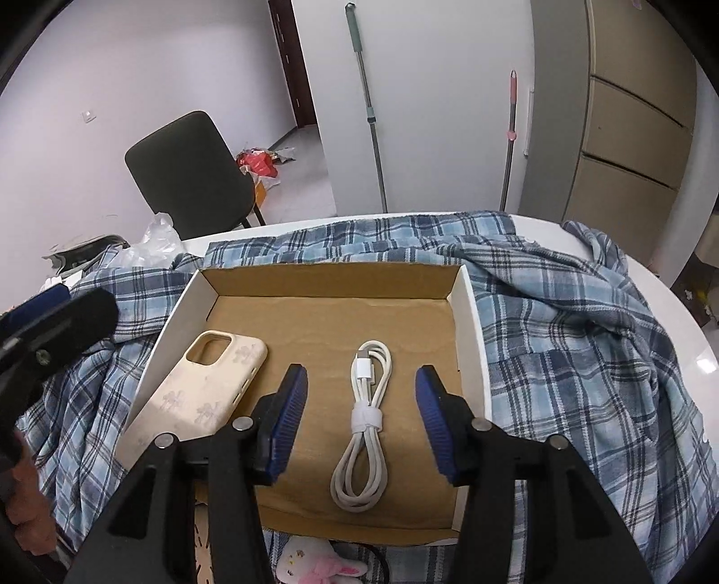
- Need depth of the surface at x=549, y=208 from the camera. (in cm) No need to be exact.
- Roughly 81 centimetres.
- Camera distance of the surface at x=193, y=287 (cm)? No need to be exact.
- Maybe 23 centimetres.
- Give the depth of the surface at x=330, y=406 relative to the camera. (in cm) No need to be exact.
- 18 centimetres, roughly.
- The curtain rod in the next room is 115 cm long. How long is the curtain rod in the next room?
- The curtain rod in the next room is 115 cm long.
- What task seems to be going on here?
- Picking up a coiled cable
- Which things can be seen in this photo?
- There is a phone case, a white cable, an open box, a plaid cloth, a table, a chair, two long-handled poles and a plush toy.
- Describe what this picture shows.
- A gripper with two dark jaws reaches over an open cardboard box on a table covered with plaid cloth, with a chair and two long-handled poles in the background.
